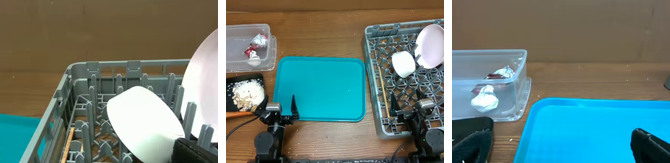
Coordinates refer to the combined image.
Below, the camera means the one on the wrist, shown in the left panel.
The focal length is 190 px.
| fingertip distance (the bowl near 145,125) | 148 mm |
